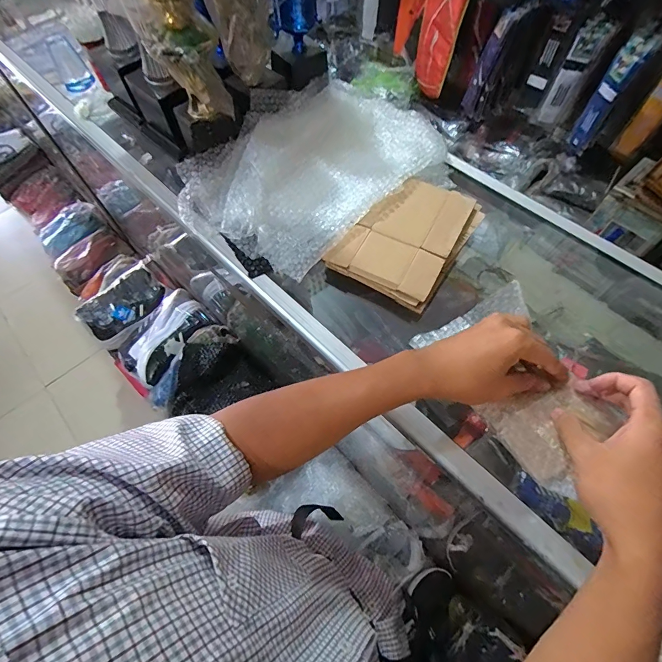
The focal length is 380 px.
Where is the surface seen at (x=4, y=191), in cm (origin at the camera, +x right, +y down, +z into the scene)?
(-171.9, -73.5, 199.1)

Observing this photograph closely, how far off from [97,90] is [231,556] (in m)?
1.031

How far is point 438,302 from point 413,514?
0.643 m

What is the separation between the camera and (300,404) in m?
0.387

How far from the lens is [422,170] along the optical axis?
61.6 centimetres

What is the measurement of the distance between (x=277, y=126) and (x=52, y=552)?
0.657 m

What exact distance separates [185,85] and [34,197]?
2027 mm

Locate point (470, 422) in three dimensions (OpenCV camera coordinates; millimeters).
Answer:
(226, 148, 613)

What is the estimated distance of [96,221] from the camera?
1.732 metres

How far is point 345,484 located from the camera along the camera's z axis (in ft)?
3.333

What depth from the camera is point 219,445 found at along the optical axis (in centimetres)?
37.0

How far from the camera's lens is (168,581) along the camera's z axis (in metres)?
0.248

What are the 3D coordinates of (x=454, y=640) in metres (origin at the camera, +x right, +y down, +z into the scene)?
(0.306, 0.765, 0.936)

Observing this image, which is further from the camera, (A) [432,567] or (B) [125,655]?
(A) [432,567]

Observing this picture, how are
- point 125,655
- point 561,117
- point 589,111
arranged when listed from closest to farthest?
point 125,655 < point 589,111 < point 561,117

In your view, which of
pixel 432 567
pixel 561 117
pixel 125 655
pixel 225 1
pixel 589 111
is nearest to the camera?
pixel 125 655

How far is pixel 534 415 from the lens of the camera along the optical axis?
1.283 ft

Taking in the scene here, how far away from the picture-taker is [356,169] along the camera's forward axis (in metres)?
0.631

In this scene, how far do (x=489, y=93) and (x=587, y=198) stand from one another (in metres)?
0.645

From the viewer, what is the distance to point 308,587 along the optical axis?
34.9 centimetres

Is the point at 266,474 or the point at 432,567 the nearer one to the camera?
the point at 266,474

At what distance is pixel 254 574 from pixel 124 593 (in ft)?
0.355

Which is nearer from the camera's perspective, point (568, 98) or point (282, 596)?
point (282, 596)
